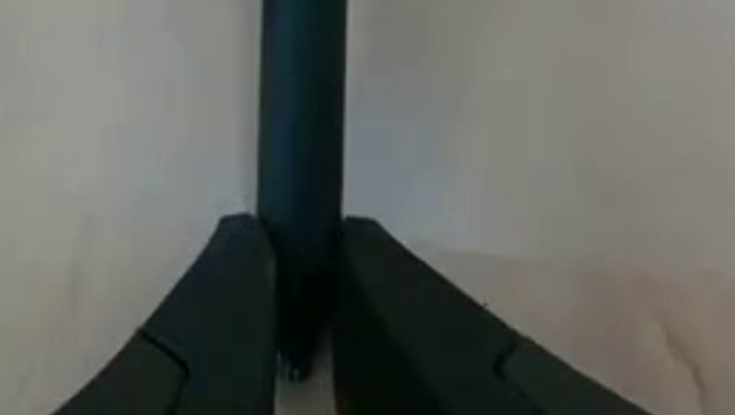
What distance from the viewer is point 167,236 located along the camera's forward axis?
0.366 feet

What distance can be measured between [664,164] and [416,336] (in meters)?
0.06

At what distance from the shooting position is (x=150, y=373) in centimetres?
6.9

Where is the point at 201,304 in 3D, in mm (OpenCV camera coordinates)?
(-15, 8, 81)

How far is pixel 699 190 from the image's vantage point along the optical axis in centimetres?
12.6

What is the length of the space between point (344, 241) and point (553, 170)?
0.04 meters

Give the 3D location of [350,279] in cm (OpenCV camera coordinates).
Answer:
(-0.2, 0.7, 9.0)

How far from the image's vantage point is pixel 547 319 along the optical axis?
119 millimetres

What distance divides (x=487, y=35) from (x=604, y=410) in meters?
0.07

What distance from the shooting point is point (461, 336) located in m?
0.08

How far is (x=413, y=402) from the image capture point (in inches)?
2.78

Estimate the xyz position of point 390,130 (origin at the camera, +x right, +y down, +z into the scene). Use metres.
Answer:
(0.003, -0.010, 0.119)

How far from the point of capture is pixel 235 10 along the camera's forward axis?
118 mm

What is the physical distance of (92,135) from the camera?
4.41 inches

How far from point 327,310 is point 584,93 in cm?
5.3

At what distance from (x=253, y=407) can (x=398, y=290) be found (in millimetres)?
24

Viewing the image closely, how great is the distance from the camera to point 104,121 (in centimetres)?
11.3

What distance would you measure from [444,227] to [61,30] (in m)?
0.06
